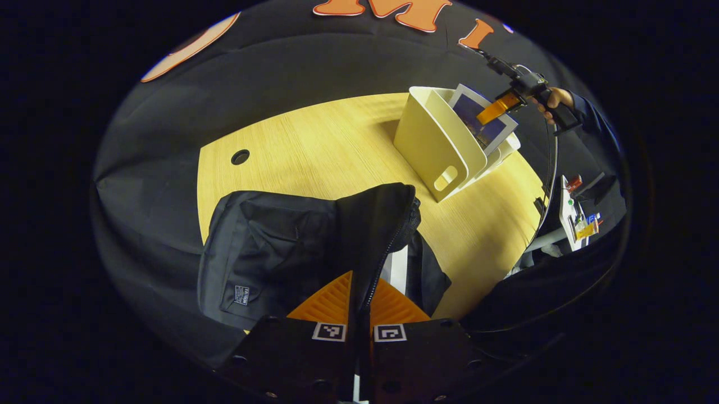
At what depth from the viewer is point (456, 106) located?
0.311 m

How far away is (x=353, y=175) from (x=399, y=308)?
334 millimetres

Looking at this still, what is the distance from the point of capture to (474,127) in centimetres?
30.5

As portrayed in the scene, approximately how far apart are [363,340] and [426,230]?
0.324 meters

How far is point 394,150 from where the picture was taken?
17.20 inches

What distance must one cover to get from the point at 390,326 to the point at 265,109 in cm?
58.9

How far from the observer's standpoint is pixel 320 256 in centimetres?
28.6

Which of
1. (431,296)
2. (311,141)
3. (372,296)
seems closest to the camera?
(372,296)

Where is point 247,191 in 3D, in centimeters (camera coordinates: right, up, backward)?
(-20.4, 3.2, -29.4)

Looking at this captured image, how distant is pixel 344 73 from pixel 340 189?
0.408 meters

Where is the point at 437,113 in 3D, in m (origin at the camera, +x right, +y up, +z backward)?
(0.194, 0.254, -0.345)

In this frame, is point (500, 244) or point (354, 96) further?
point (354, 96)

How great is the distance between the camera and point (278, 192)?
35.1 centimetres

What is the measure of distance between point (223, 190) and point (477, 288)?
0.650m

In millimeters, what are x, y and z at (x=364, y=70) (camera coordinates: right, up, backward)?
(26, 477, -401)

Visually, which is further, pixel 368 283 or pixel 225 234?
pixel 225 234

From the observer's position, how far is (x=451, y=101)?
0.314 metres

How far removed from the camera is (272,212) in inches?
11.48

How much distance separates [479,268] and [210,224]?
58.7 cm

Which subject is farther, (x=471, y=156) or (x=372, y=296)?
(x=471, y=156)

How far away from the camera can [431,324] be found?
0.064 metres

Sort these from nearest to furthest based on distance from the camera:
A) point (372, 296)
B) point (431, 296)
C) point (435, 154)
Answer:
point (372, 296) → point (431, 296) → point (435, 154)

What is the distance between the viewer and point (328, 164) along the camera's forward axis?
0.394 metres
